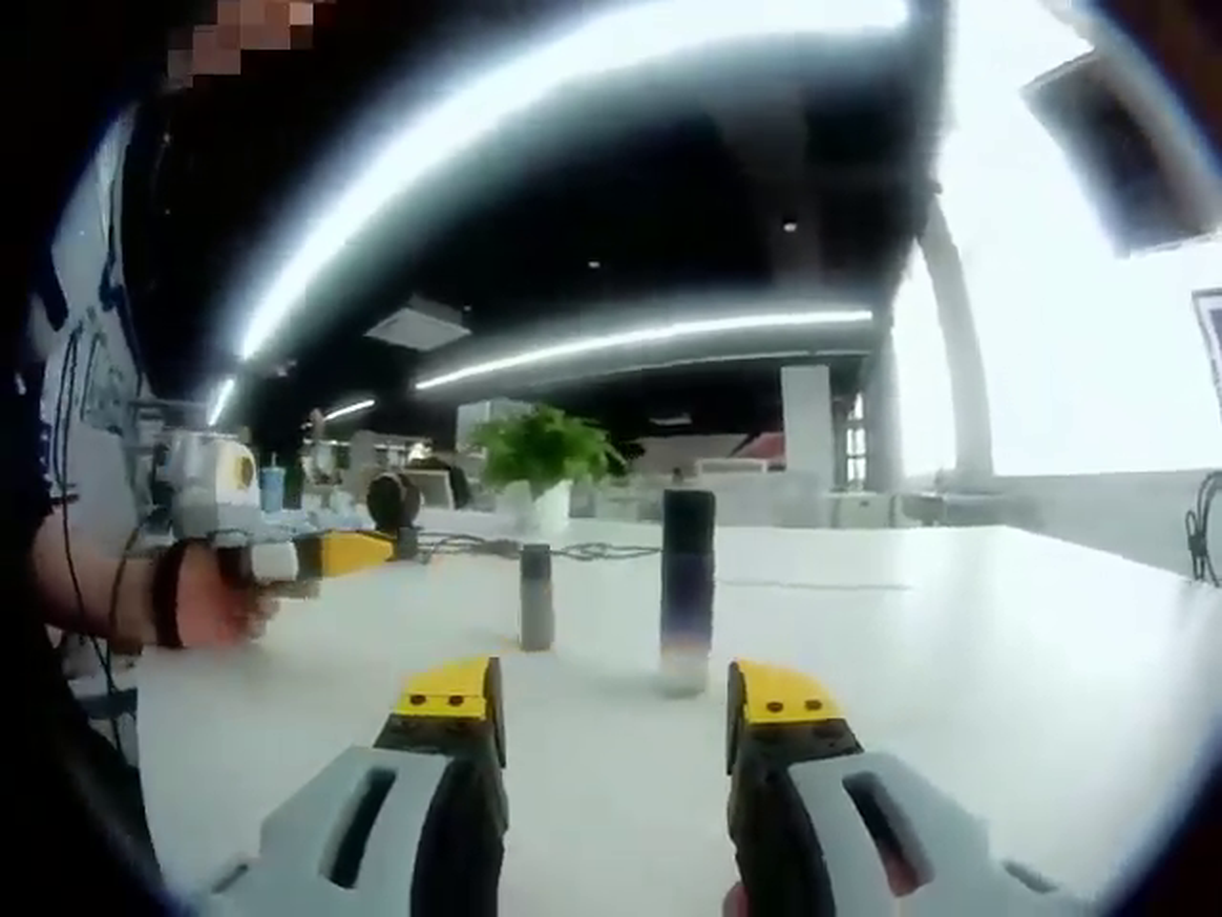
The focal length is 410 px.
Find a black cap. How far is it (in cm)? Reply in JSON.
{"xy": [690, 511], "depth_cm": 21.4}
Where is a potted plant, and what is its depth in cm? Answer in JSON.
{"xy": [541, 449], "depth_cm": 89.2}
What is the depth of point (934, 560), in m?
0.485
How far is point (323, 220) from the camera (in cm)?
181.0
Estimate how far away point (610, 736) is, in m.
0.170
